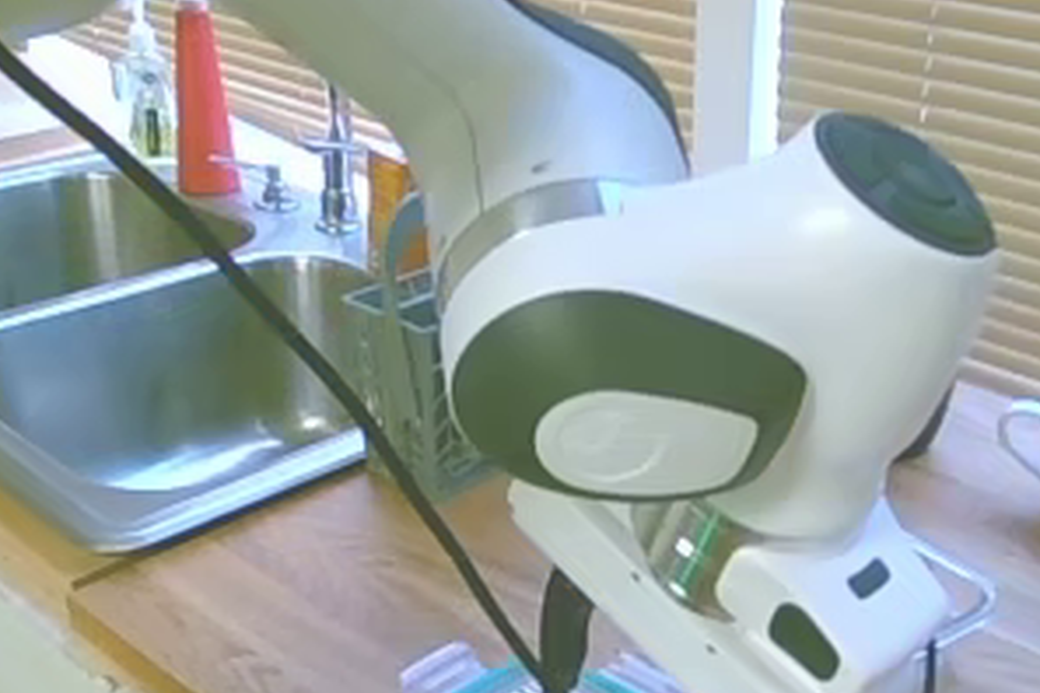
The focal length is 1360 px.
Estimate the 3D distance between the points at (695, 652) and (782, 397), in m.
0.175
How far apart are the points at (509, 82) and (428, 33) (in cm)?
3.2
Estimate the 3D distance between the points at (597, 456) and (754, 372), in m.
0.055
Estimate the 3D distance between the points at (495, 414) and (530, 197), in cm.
6.9
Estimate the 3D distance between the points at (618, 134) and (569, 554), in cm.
21.0
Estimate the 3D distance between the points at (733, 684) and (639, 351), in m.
0.201
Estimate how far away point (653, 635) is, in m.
0.579
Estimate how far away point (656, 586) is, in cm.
56.6
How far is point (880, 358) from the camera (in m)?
0.426
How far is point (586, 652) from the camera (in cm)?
65.1
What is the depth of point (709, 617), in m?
0.554
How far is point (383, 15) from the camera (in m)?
0.431
